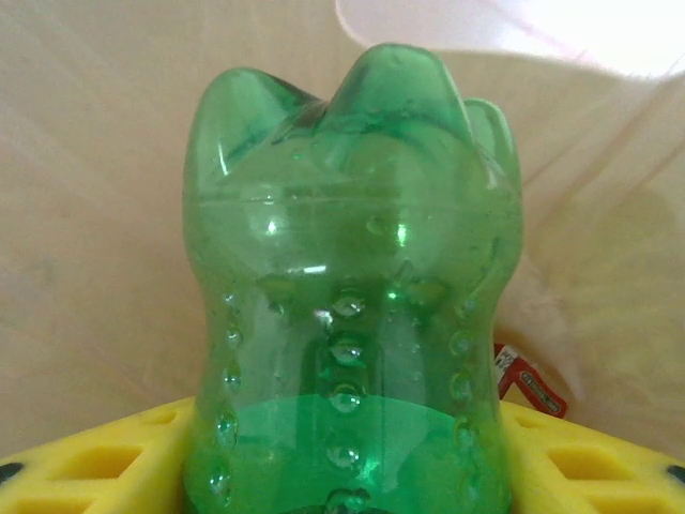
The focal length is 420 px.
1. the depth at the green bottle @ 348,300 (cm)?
6.5cm.
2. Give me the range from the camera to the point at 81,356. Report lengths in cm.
16.3cm.
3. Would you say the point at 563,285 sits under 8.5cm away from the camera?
No.
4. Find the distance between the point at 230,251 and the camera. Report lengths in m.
0.069m.
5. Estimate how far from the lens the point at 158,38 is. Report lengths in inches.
4.3in.
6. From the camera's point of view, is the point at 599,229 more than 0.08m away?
Yes.
